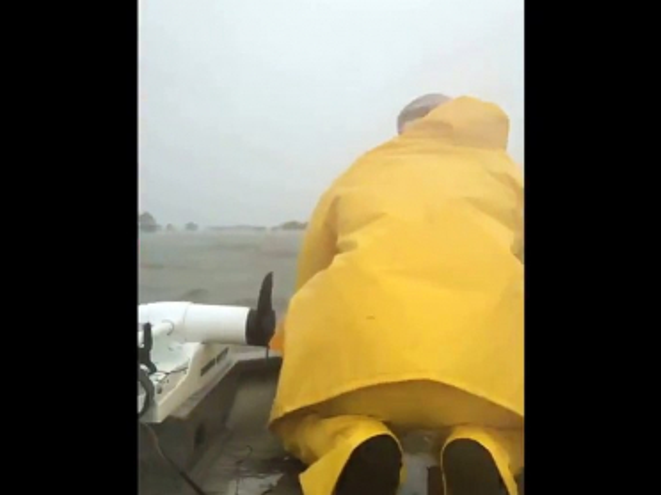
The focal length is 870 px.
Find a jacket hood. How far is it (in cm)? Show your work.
Pixel: (464, 125)
Edges: (409, 125), (507, 125)
Apparent span = 507 - 409 = 98 px
Real span ~ 22.9 cm
Distance = focal length * real span / apparent span = 870 * 22.9 / 98 = 203.3 cm
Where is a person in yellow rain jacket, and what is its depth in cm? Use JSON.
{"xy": [413, 332], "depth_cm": 202.4}
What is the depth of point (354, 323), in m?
2.056
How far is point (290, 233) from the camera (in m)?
2.120
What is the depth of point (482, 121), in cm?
202.8
